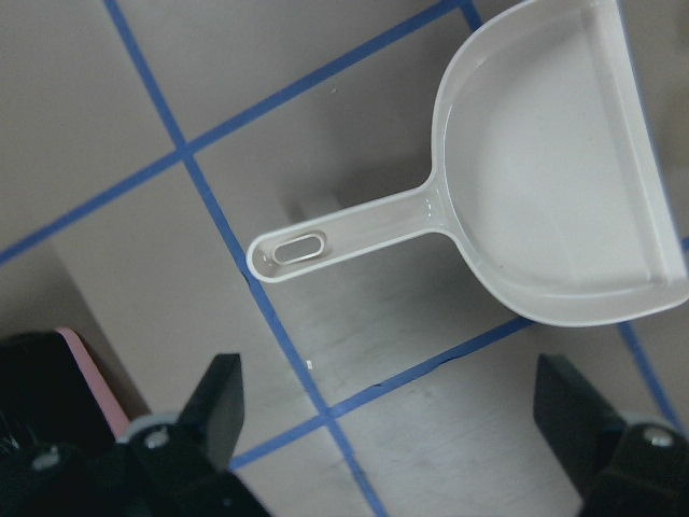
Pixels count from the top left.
For this image, is the camera closer to the point at (99, 240) or not, when compared with the point at (448, 229)?
(A) Yes (B) No
-> B
For this image, determine the depth of the point at (522, 181).
(A) 0.553 m (B) 0.370 m
-> B
Report the point-to-point distance between the point at (448, 229) and the point at (99, 240).
(A) 0.619 m (B) 0.284 m
-> B
When you look at this photo, can you tell me which of the two, the point at (224, 86) or the point at (134, 430), is positioned farther away from the camera that took it?
(A) the point at (134, 430) (B) the point at (224, 86)
-> B
what depth is the point at (647, 324) at
(A) 0.369 m (B) 0.204 m
-> A
